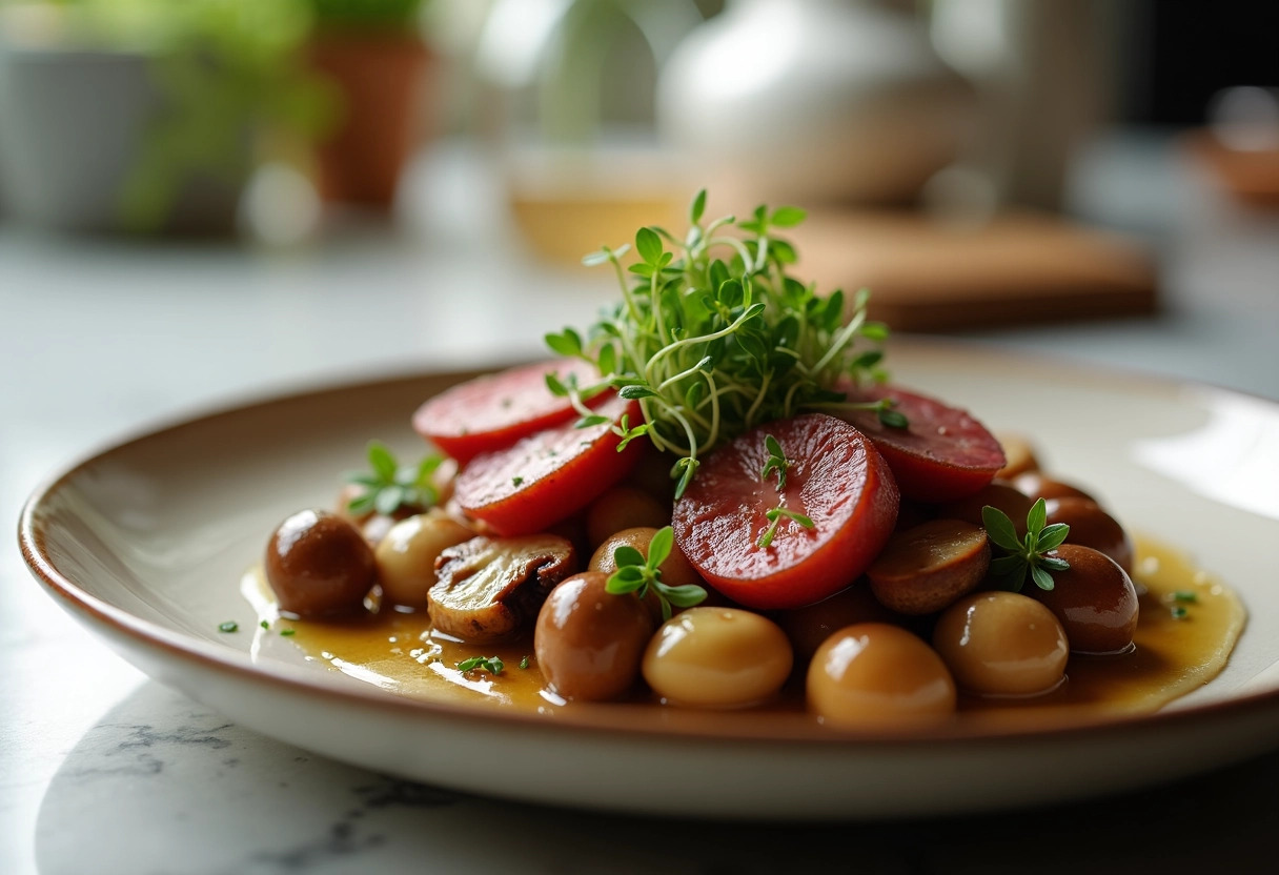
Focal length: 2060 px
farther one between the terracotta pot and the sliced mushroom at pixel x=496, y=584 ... terracotta pot
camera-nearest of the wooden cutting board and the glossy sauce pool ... glossy sauce pool
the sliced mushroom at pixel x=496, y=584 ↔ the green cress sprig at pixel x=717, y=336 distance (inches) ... 2.7
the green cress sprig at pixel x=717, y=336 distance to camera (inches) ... 16.7
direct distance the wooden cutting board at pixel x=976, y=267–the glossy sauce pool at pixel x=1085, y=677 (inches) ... 15.4
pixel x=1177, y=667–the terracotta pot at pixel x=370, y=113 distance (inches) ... 26.9
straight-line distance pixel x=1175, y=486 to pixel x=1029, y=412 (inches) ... 2.4
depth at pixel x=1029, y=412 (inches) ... 22.5
